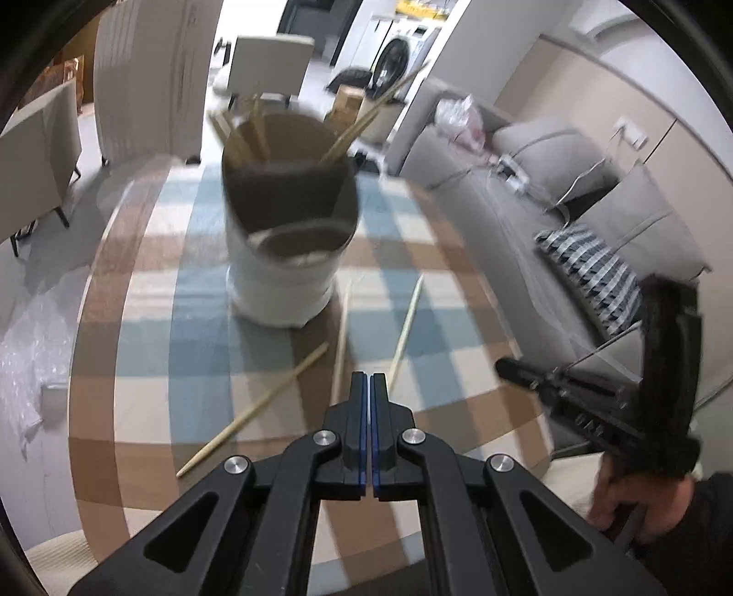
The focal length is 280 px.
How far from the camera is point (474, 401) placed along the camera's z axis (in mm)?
312

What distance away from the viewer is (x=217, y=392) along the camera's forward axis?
0.732ft

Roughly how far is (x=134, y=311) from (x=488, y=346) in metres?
0.442

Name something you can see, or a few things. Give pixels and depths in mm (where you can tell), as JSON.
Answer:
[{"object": "checked tablecloth", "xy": [193, 330], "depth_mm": 242}, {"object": "striped cushion", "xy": [591, 275], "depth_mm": 476}, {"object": "large white panel", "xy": [151, 78]}, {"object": "white utensil holder", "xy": [284, 271], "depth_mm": 197}, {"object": "grey sofa", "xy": [527, 257], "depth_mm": 586}]

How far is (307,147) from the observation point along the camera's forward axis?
0.200 m

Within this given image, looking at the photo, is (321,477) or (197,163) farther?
(197,163)

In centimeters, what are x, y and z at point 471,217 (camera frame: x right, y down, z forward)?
(29.8, -26.7, 72.6)

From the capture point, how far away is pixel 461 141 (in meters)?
0.813

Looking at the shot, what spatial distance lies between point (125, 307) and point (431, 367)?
13.91 inches

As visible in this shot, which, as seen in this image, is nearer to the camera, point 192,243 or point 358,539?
point 358,539

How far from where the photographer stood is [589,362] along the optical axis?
0.440 meters

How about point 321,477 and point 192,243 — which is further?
point 192,243

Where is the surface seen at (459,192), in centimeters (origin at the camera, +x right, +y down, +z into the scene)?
(28.1, -36.1, 76.3)

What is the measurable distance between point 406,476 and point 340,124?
5.351ft

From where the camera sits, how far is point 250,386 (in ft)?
0.781

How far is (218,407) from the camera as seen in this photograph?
217 millimetres

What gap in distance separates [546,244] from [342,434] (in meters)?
0.665

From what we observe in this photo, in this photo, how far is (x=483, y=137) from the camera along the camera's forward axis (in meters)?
0.870
